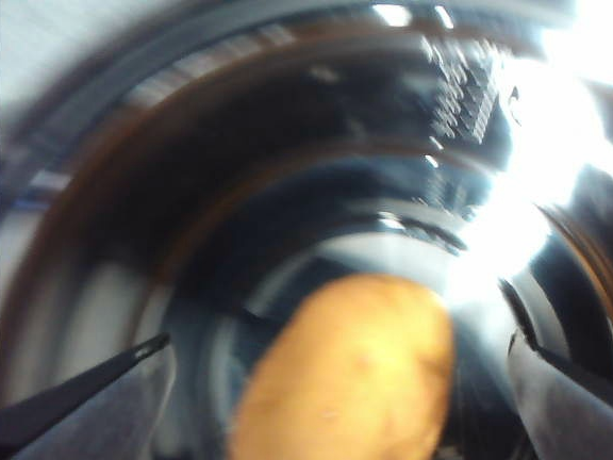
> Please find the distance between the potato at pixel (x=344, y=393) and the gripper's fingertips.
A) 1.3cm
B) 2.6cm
A
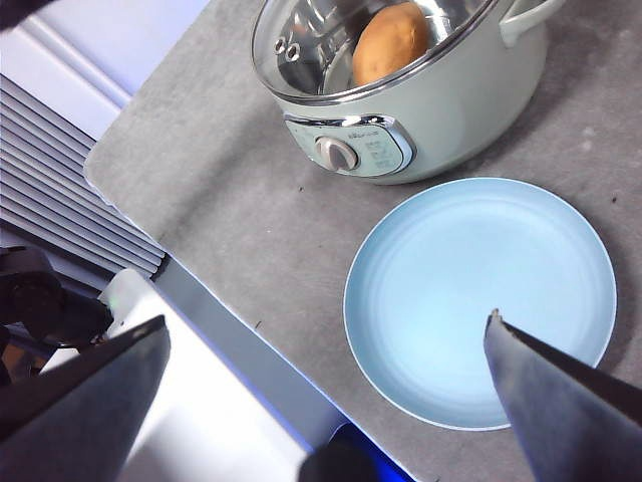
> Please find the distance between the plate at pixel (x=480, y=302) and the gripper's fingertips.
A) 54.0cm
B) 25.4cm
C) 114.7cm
B
